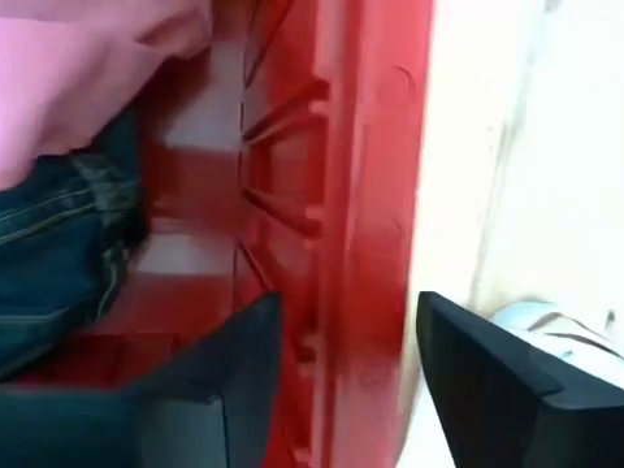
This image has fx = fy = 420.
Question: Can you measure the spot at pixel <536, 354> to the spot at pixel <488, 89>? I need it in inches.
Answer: approximately 11 inches

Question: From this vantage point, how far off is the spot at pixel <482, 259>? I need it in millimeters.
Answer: approximately 317 millimeters

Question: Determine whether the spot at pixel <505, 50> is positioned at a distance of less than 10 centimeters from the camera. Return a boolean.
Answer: false

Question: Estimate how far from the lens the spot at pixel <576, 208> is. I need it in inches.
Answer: approximately 13 inches

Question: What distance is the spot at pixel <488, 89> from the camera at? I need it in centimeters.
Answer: approximately 30 centimeters

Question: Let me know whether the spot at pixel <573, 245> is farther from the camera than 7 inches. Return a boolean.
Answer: true

